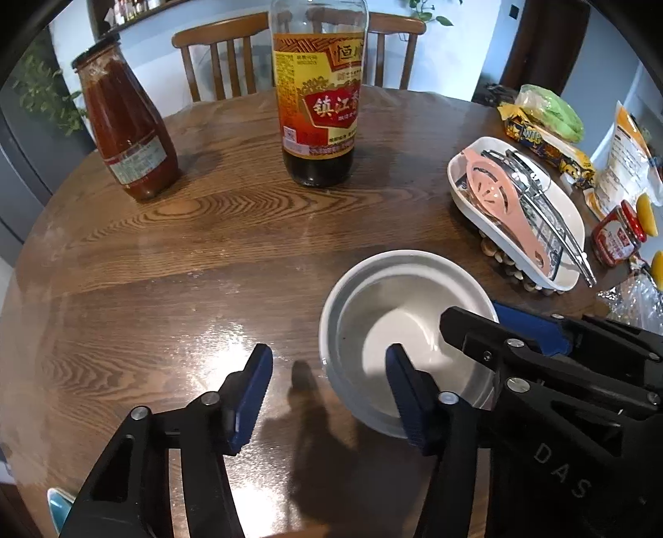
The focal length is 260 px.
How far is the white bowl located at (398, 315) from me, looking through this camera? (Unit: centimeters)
About 15.5cm
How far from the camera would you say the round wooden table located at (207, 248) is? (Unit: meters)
About 0.185m
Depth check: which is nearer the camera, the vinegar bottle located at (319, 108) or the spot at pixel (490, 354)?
The spot at pixel (490, 354)
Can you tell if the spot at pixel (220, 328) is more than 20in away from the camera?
No
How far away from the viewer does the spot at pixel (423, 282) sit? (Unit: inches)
About 4.8in
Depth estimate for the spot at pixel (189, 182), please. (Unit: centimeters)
About 21.9cm
